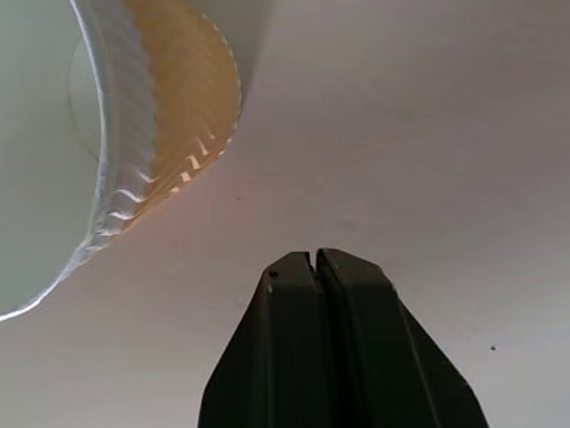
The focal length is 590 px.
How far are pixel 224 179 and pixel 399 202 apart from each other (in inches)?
1.97

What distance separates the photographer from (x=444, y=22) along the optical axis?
0.148m

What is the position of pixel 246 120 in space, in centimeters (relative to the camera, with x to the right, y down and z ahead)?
(-1.1, -2.6, 16.5)

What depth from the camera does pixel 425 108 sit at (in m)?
0.154

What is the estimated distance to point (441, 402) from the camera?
0.213 feet

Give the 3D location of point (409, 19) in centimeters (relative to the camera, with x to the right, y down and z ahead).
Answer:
(3.1, -4.9, 15.0)

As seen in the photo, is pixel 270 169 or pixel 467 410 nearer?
pixel 467 410

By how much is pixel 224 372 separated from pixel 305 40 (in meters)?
0.110

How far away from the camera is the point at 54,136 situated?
0.507 feet

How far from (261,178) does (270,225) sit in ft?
0.046

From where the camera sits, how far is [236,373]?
68 mm

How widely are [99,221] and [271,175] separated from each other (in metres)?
0.086

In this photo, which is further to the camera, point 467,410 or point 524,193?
point 524,193

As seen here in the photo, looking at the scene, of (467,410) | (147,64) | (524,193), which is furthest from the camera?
(524,193)

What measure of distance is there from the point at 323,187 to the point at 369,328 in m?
0.096

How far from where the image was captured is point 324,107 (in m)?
0.159

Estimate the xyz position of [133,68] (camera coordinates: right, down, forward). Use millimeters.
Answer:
(-22, -21, 84)

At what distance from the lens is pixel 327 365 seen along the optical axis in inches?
2.67

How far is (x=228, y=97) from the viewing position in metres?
0.146

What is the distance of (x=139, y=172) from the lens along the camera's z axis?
9.2cm

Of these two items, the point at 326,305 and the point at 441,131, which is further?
the point at 441,131

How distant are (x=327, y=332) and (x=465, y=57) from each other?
0.330 feet

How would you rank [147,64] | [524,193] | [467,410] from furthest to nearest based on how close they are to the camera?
[524,193]
[147,64]
[467,410]
